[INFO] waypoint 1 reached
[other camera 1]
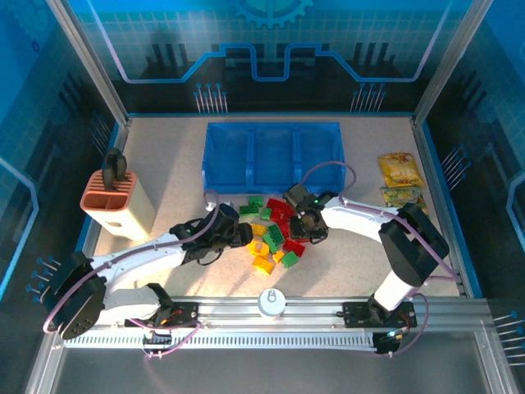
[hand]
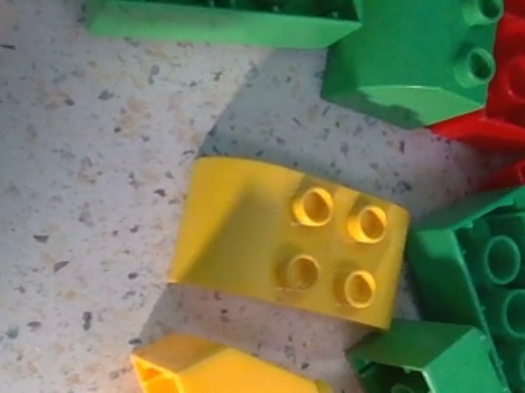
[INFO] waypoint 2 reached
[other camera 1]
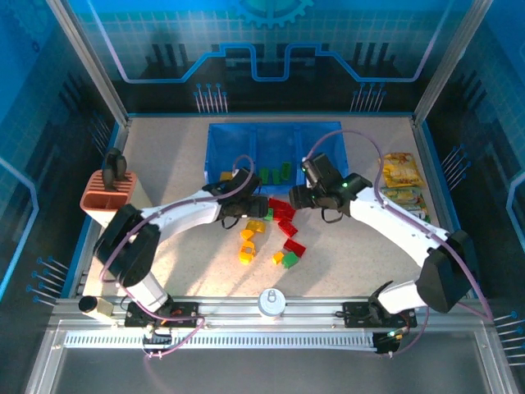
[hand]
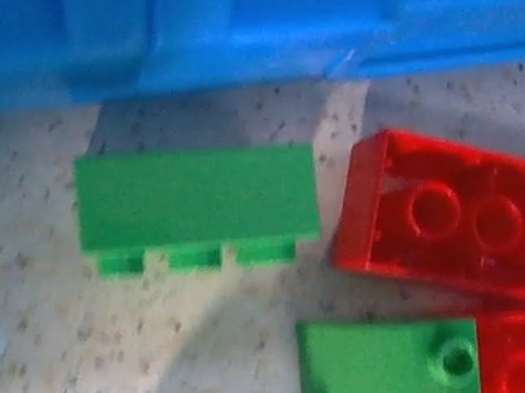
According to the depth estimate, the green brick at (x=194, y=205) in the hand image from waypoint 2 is 4.8 inches from the camera.
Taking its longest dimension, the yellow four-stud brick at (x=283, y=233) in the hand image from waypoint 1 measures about 2.3 inches.
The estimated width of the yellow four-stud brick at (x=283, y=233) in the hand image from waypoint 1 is 1.2 inches.
